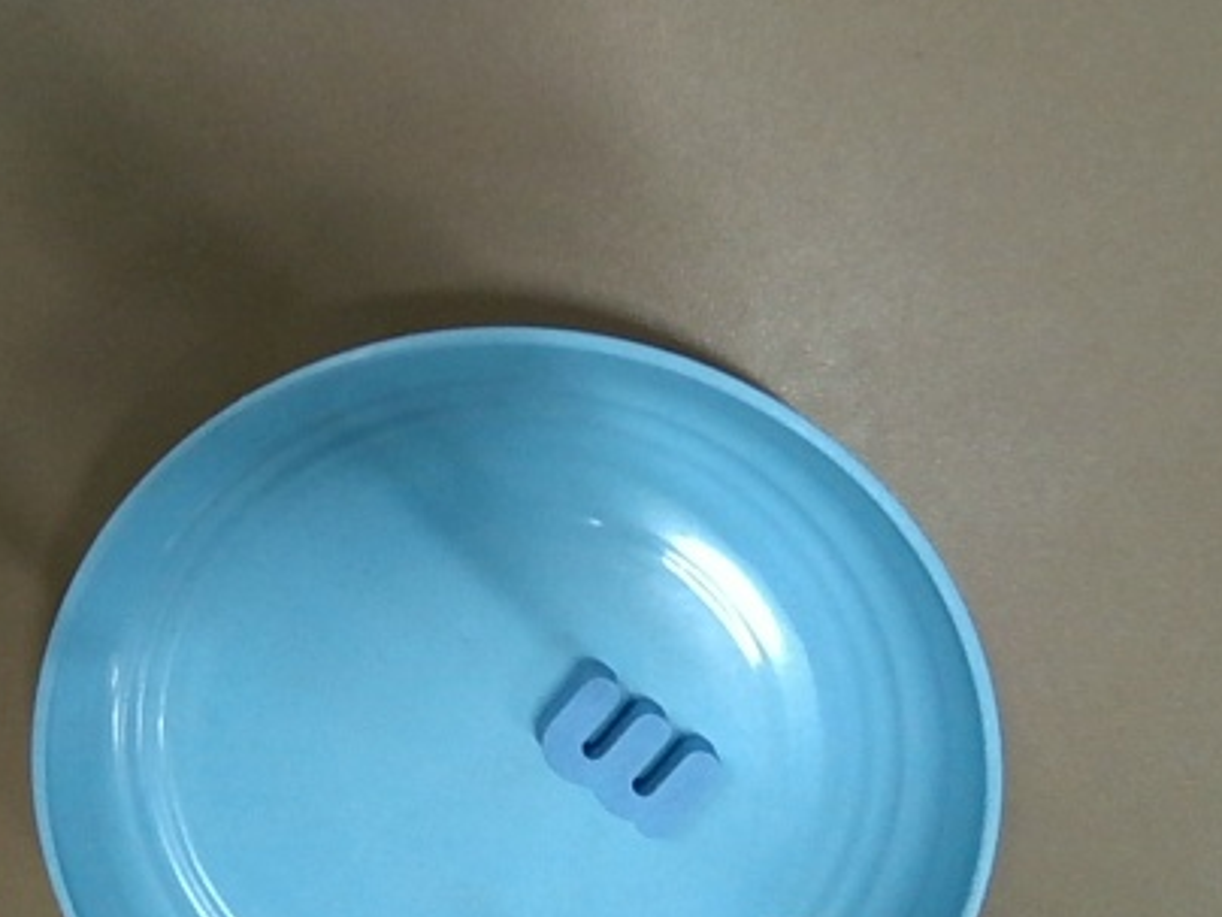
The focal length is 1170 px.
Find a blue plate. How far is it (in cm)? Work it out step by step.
Location: (506, 664)
Opposite edges: (34, 767), (999, 767)
Span in the image = 999 - 34 = 965 px
Real span: about 19.4 cm
Depth = focal length * real span / span in the image = 1170 * 19.4 / 965 = 23.5 cm
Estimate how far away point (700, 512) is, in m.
0.24
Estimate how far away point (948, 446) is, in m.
0.24
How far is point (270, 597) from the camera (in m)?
0.25
